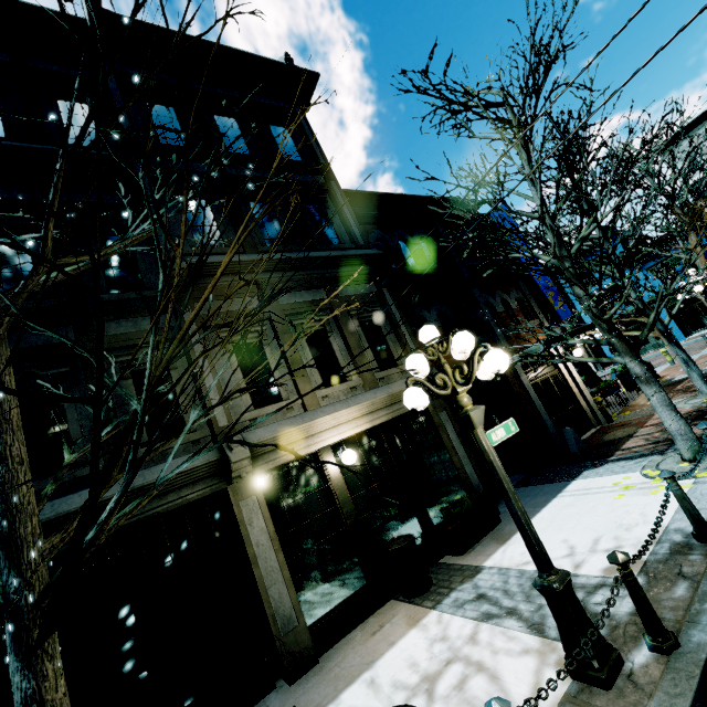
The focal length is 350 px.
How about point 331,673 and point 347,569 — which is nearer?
point 331,673

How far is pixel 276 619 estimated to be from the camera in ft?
18.0

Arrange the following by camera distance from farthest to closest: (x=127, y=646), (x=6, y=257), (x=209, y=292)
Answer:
(x=6, y=257) > (x=127, y=646) > (x=209, y=292)

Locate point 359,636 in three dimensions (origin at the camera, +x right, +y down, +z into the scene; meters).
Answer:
(0.10, 4.56, 5.69)

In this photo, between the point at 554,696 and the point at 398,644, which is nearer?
the point at 554,696

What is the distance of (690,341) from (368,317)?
28774 mm

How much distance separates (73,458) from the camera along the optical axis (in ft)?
10.1

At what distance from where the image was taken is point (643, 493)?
6309mm

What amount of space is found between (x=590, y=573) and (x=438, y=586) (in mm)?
2514

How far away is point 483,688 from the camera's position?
3674 mm

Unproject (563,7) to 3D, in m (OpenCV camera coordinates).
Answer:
(3.97, -6.54, 6.67)

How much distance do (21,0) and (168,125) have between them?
11.3ft

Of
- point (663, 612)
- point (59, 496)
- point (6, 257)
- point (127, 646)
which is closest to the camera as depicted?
point (663, 612)

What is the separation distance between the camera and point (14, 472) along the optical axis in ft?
7.67

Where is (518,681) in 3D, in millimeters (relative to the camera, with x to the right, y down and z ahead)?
(1673, 3317, 3580)

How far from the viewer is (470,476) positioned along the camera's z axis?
27.6ft

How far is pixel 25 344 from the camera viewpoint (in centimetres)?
569

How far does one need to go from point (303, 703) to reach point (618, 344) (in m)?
8.07

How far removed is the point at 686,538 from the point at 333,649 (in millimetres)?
5329

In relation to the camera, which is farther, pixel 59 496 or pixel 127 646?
pixel 59 496

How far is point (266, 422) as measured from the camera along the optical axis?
6.81 meters

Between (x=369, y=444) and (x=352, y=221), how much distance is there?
250 inches

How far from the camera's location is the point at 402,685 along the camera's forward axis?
166 inches
